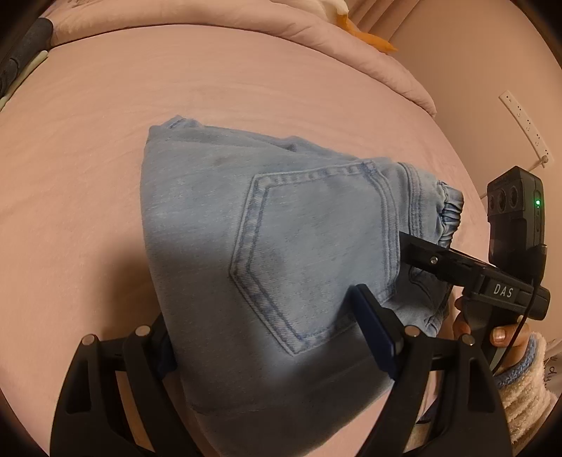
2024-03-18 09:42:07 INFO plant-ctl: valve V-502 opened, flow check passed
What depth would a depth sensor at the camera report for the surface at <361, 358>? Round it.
10 centimeters
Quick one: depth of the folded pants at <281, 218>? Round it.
11 centimeters
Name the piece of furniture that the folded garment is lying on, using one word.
Bed
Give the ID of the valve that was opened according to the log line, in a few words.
V-502
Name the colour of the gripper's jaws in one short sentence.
The gripper's jaws are black.
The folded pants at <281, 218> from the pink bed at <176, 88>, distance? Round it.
16 centimeters
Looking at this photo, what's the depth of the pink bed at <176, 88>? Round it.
15 centimeters
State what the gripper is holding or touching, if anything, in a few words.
folded blue denim
